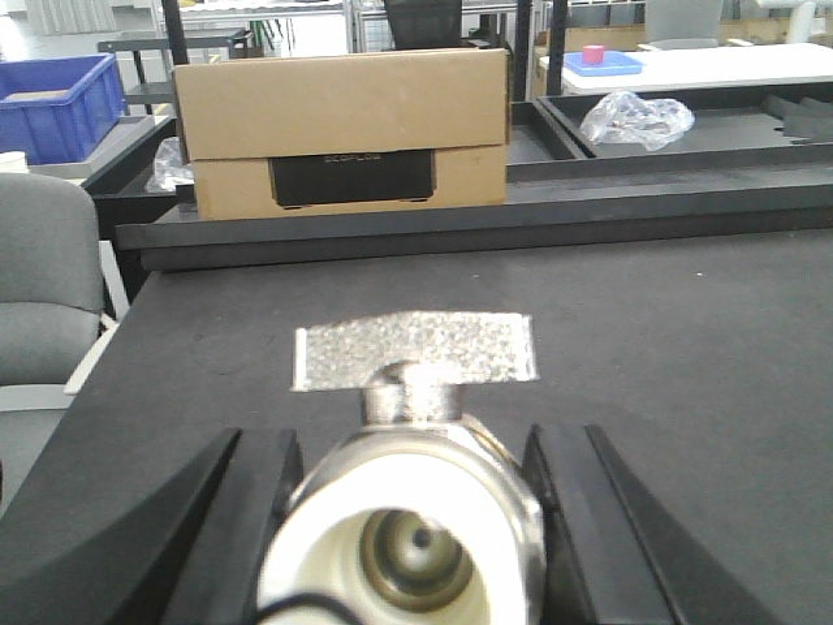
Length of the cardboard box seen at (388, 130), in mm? It's 464 millimeters long.
